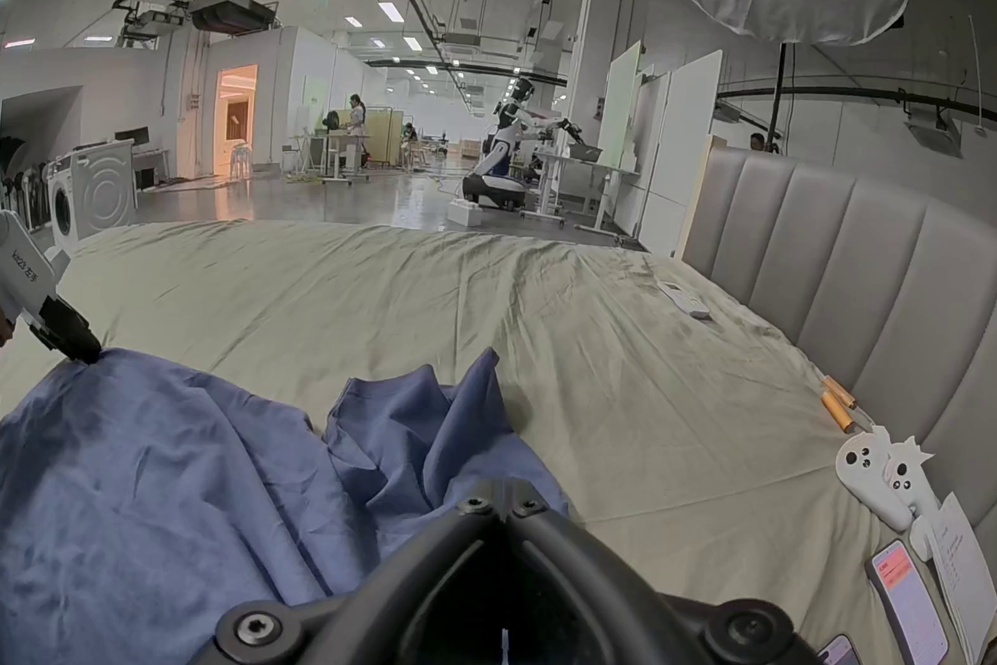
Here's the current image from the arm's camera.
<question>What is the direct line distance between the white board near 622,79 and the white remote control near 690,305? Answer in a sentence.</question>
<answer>The distance from the white board near 622,79 to the white remote control near 690,305 is 394.5 centimeters.</answer>
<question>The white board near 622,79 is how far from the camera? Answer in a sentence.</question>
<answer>The camera sees the white board near 622,79 at a depth of 326.0 centimeters.</answer>
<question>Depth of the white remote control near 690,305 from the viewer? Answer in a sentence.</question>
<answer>By my estimate, the white remote control near 690,305 is 60.6 centimeters from the camera.</answer>
